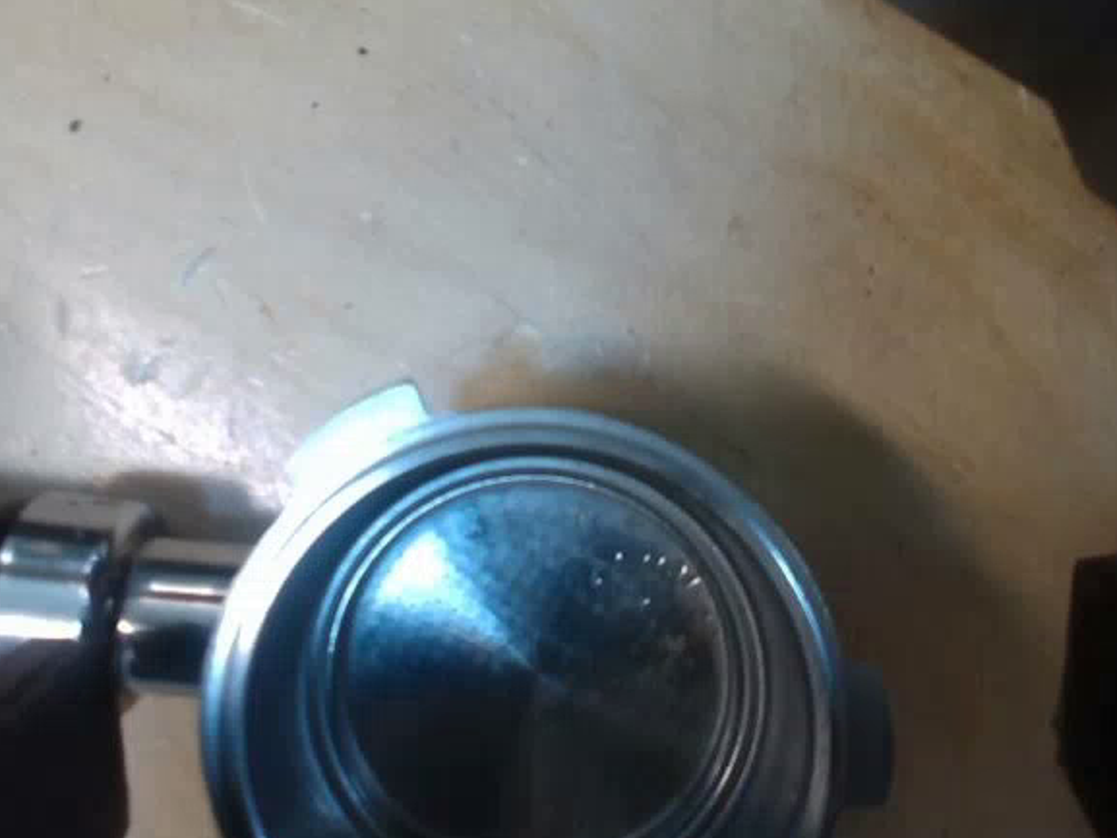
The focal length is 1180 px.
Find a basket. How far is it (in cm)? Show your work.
Pixel: (523, 647)
Opposite edges: (215, 623), (829, 623)
Span in the image = 829 - 215 = 614 px
True span ≈ 5.2 cm
Depth = focal length * true span / span in the image = 1180 * 5.2 / 614 = 10.0 cm
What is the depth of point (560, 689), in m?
0.109
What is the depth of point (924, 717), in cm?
14.0
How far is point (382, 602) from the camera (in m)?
0.104
